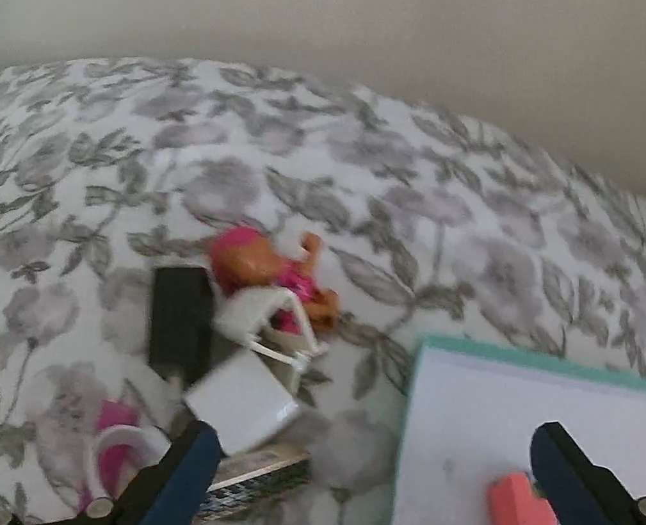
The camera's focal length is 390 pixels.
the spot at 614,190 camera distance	34.7 centimetres.
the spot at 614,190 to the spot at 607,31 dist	18.3 centimetres.
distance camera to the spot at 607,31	27.7 centimetres.
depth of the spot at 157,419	18.4 centimetres.
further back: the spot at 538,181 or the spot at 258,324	The spot at 538,181.
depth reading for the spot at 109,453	15.7 centimetres.
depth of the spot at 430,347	19.9 centimetres.
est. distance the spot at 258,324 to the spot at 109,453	10.3 centimetres.
